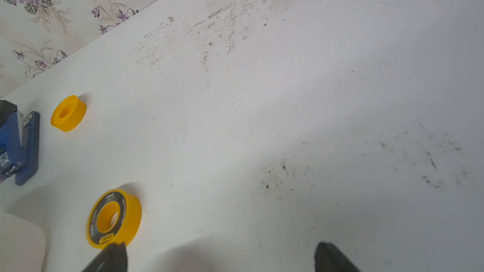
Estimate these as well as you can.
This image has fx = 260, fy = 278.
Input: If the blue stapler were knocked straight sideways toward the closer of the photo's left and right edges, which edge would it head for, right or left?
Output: Left.
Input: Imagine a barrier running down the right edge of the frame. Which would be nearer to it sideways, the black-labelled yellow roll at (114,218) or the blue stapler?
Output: The black-labelled yellow roll.
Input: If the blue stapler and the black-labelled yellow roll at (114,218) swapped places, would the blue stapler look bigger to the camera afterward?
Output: Yes.
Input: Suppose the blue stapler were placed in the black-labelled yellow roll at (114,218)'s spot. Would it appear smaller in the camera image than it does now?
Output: No.
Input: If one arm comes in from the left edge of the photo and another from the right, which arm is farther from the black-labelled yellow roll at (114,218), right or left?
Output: Right.
